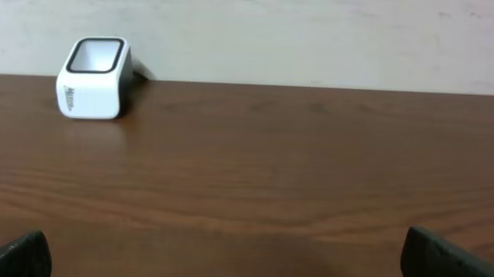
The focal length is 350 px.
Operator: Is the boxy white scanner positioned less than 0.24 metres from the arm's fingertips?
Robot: No
